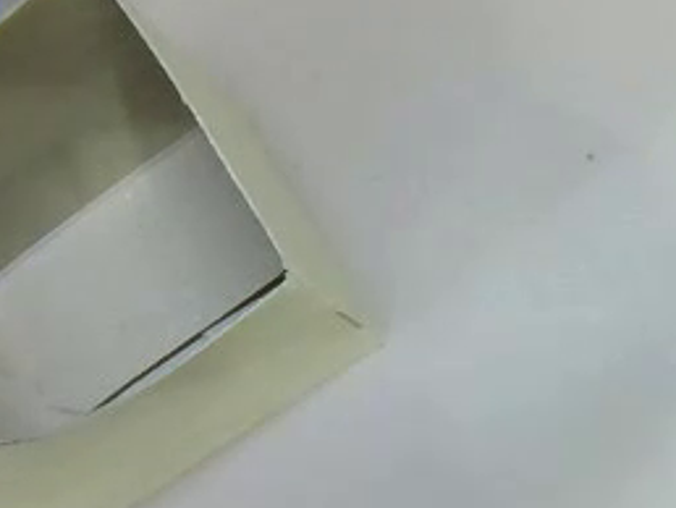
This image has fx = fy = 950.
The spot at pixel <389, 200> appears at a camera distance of 254 millimetres.
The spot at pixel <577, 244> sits 240 millimetres from the camera.
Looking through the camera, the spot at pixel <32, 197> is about 255 millimetres away.
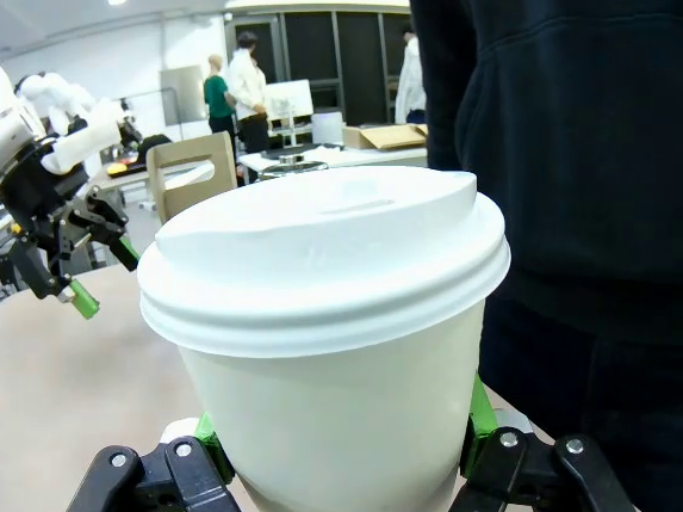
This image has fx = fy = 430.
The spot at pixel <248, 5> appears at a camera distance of 5561 millimetres.
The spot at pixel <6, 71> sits 4357 millimetres from the camera.
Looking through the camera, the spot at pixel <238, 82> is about 3894 millimetres away.
